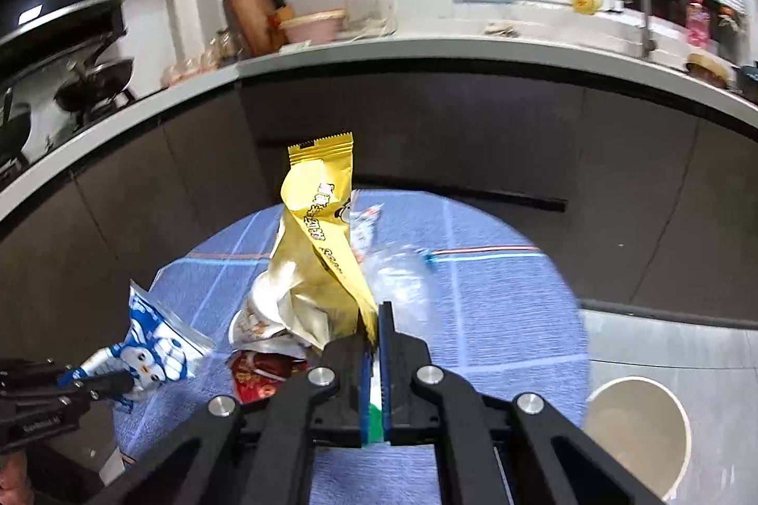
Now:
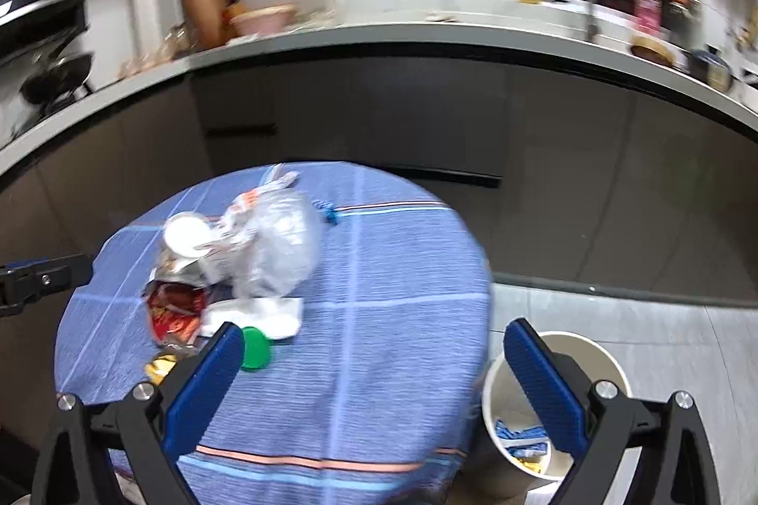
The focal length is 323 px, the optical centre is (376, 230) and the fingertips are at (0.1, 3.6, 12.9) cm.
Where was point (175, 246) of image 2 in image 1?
[266, 311]
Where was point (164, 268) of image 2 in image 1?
[251, 331]
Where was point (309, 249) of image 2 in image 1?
[427, 319]
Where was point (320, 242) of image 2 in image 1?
[431, 304]
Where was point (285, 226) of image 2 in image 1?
[403, 296]
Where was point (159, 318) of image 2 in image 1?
[244, 382]
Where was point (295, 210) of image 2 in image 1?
[411, 278]
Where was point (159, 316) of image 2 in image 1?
[245, 380]
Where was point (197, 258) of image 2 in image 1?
[294, 326]
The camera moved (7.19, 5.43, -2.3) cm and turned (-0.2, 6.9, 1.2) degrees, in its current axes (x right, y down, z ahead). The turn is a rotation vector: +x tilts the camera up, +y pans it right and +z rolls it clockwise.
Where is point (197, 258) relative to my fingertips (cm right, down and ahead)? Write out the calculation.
Match in image 1: (294, 326)
Lens distortion: large, but it mostly cancels out here
Without the rotation = (294, 326) rotated by (0.2, -6.9, -1.2) degrees = (253, 331)
Shift in y = 331 - 258 = 73 px
Pixels from centre = 331 - 230 = 101 px
Depth = (focal length * move down - pixels from centre * move ahead) / shift = (323 * 5.43 - 101 * (-2.3)) / 73 = (1753.89 - (-232.3)) / 73 = 1986.19 / 73 = 27.2 cm
Right of the camera ~ -17.1 cm
Down from the camera ~ 2.6 cm
From the fingertips = (right, down, depth) - fingertips = (-17.1, 2.6, 27.2) - (0.1, 3.6, 12.9) = (-17.2, -1.0, 14.3) cm
Between the fingers? no
